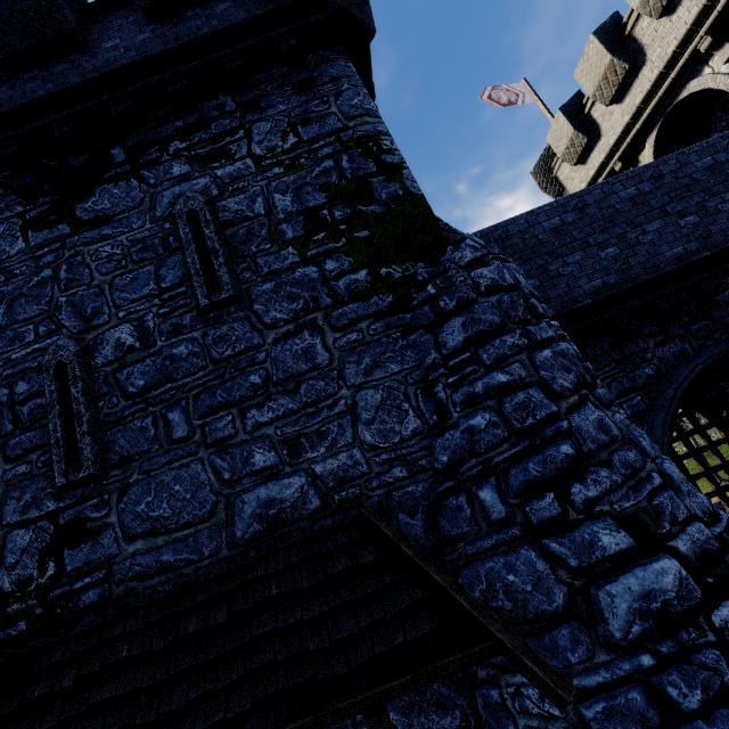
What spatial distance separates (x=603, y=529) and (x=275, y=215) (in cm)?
568

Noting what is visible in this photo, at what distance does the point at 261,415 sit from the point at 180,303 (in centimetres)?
212

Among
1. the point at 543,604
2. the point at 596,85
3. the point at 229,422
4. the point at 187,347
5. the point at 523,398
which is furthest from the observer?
the point at 596,85

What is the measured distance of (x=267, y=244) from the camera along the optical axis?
5422mm

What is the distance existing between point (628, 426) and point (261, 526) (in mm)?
4454

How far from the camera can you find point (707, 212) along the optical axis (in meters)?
7.92

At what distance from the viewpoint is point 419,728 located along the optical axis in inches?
143

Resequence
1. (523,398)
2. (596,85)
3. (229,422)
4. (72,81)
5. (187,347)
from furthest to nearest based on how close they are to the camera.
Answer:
(596,85) → (72,81) → (187,347) → (229,422) → (523,398)

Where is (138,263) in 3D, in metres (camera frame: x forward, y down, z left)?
(5.54, -1.53, 3.44)

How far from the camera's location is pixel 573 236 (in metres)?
8.05

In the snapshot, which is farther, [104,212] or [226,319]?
[104,212]

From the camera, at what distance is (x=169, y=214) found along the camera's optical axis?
5.75 meters

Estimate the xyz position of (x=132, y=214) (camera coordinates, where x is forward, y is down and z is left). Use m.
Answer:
(5.82, -2.39, 3.70)

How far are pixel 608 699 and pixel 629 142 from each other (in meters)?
15.8

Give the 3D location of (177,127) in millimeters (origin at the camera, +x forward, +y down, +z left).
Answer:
(6273, -4088, 3225)

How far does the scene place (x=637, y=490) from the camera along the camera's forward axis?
3.77m

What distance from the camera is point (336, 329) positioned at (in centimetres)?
493

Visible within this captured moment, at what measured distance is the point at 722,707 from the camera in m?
2.90

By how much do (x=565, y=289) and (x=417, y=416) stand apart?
17.5 feet

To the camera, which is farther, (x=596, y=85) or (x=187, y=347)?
(x=596, y=85)

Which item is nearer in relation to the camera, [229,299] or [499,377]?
[499,377]

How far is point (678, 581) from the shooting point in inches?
126

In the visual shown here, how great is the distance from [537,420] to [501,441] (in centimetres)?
46
